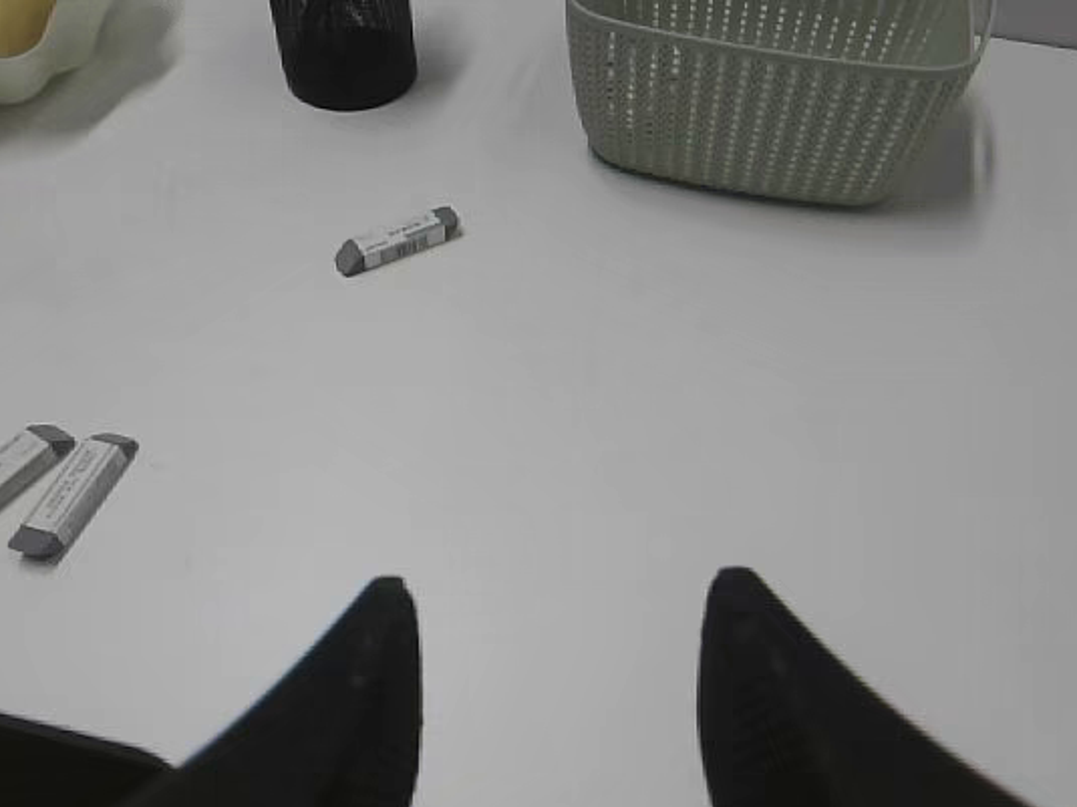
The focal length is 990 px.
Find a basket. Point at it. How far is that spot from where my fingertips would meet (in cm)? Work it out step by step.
Where the fingertips would meet: pixel (566, 653), depth ≈ 12.1 cm
Basket: pixel (776, 99), depth ≈ 48.3 cm
Ahead = object depth - fingertip depth = 48.3 - 12.1 = 36.2 cm
Right of the fingertips ≈ 9.8 cm
Down from the fingertips ≈ -19.4 cm
Total distance = √(ahead² + right² + down²) = √(36.2² + 9.8² + (-19.4)²) = 42.2 cm
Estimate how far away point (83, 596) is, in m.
0.370
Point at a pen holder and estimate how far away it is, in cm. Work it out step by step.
Pixel: (345, 49)
Opposite edges: (282, 55), (415, 55)
Span in the image = 415 - 282 = 133 px
Actual span ≈ 7.5 cm
Depth = focal length × actual span / span in the image = 990 × 7.5 / 133 = 55.8 cm
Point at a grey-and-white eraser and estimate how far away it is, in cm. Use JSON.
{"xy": [1, 477], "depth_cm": 39.0}
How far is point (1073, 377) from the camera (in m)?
0.461
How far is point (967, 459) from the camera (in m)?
0.427
